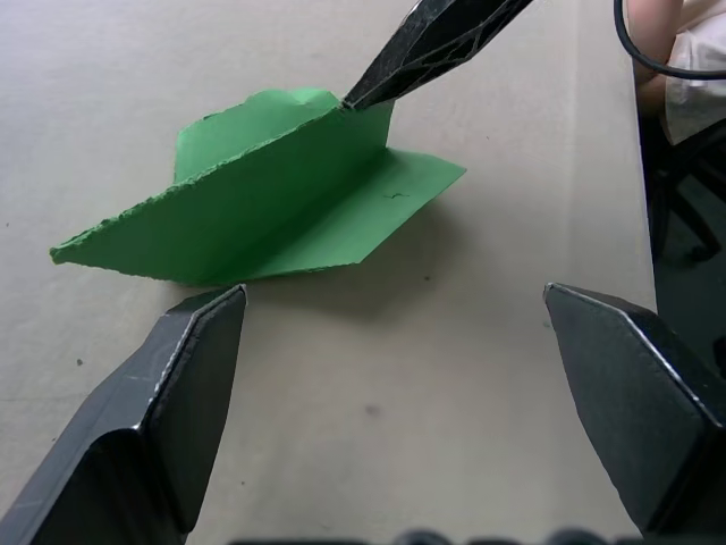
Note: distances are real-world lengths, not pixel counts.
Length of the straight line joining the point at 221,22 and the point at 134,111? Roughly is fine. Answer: Approx. 0.08 m
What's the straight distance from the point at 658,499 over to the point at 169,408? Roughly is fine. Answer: Approx. 0.07 m
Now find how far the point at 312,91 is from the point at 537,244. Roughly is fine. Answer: Approx. 0.12 m
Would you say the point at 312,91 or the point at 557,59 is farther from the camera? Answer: The point at 557,59
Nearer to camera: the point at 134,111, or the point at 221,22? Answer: The point at 134,111
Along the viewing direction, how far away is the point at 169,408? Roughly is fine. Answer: Approx. 0.06 m
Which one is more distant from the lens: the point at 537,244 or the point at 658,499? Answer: The point at 537,244
